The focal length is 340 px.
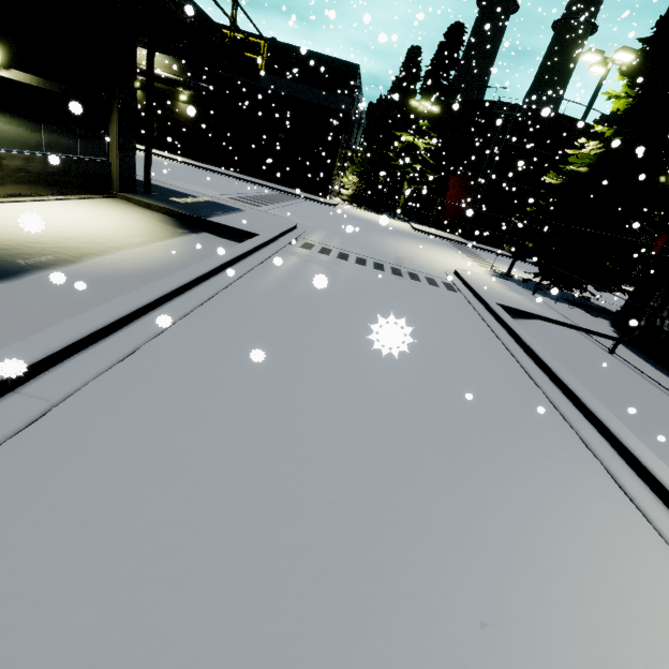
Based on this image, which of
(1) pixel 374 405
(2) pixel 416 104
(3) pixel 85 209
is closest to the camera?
(1) pixel 374 405

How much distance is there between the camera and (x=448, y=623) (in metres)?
2.45

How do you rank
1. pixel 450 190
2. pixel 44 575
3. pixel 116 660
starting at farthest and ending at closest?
pixel 450 190
pixel 44 575
pixel 116 660

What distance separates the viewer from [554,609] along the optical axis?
2.76 meters

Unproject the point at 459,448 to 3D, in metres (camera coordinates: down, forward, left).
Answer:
(1.44, 4.31, -1.58)

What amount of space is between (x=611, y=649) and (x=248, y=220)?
13.5 m

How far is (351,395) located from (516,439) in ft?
7.97

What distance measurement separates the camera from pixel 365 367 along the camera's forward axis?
558cm

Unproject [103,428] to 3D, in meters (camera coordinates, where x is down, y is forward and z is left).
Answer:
(0.88, 3.20, 2.16)

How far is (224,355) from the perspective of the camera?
4822 millimetres

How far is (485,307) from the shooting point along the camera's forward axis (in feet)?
36.5

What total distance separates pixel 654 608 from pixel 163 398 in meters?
5.06

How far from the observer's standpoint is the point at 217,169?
30834mm

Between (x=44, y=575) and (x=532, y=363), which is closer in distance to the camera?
(x=44, y=575)

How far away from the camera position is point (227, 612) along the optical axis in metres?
2.17

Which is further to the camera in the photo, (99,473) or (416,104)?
(416,104)

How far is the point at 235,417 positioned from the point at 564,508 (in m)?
3.81

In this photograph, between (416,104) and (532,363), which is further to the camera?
(416,104)

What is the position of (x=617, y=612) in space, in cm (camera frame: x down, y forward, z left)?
(234, 287, -238)

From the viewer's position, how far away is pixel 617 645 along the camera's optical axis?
103 inches

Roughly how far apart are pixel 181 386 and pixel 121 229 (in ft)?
21.8

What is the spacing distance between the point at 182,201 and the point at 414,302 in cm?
966

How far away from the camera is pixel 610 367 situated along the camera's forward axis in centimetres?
904
